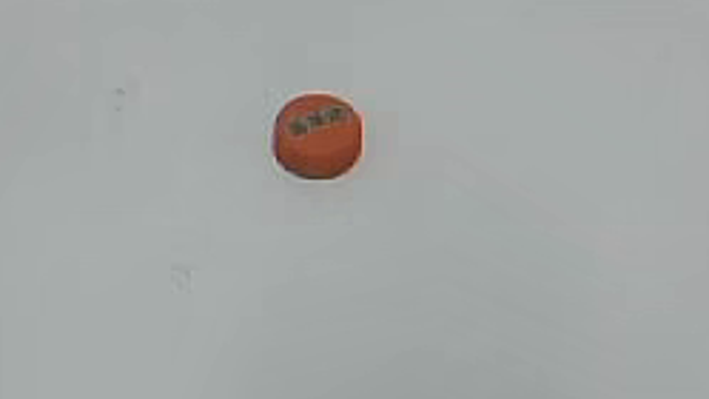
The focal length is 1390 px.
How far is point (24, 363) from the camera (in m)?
0.409
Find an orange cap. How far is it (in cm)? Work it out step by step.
Location: (314, 126)
Edge pixels: (274, 136), (363, 136)
Size in the image = 363 - 274 = 89 px
Physical size: about 2.9 cm
Distance = focal length * physical size / size in the image = 1390 * 2.9 / 89 = 45.3 cm
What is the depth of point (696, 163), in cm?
45.6
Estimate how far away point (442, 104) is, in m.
0.475
